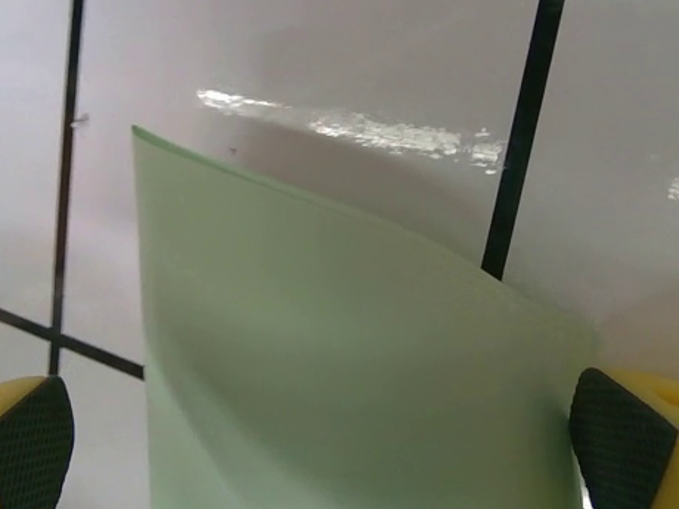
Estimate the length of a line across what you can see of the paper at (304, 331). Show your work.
True span ≈ 9.4 cm
Opposite edges: (145, 331), (588, 331)
Apparent span = 588 - 145 = 443 px
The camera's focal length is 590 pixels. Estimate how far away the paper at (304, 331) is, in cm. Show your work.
Depth = focal length · true span / apparent span = 590 · 9.4 / 443 = 12.5 cm
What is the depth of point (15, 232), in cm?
14.9
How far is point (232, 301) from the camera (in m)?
0.124
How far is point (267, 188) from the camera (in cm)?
11.9
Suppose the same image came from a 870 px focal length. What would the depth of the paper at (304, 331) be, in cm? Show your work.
Depth = focal length · true span / apparent span = 870 · 9.4 / 443 = 18.5 cm
